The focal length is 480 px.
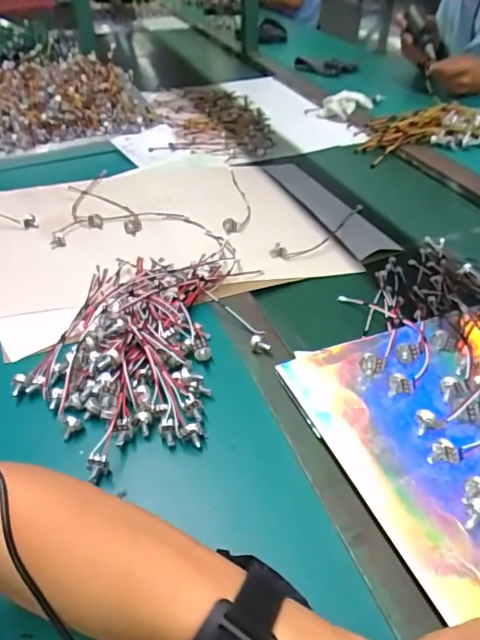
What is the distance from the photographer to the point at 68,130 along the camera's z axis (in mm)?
924

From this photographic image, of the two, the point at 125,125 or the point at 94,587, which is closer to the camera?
the point at 94,587

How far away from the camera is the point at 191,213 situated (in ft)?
2.296

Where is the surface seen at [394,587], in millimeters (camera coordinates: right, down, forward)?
(104, 180, 307)

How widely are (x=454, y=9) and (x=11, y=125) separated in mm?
963

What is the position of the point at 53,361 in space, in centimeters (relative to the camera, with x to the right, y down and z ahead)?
(-18.4, 4.2, 47.3)

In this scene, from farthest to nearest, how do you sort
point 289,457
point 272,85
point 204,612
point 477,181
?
point 272,85 → point 477,181 → point 289,457 → point 204,612

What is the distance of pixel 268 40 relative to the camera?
1512 millimetres

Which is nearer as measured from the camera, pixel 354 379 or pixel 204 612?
pixel 204 612

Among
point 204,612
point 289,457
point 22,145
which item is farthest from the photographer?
point 22,145

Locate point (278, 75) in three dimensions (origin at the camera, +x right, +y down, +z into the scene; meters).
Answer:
(0.098, -0.623, 1.316)

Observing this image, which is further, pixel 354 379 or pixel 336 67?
pixel 336 67

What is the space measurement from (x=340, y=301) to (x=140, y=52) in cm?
165.0

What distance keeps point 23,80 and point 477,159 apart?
873 millimetres

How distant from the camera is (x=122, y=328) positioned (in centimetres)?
49.0

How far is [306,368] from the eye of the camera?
1.470 ft

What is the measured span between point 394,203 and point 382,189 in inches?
1.59

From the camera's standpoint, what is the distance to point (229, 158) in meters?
0.904

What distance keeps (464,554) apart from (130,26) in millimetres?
2036

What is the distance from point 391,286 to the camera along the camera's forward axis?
1.934 feet

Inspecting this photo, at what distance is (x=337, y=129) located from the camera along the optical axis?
999mm

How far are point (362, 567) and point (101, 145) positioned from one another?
0.837 meters

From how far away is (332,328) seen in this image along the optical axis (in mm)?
556
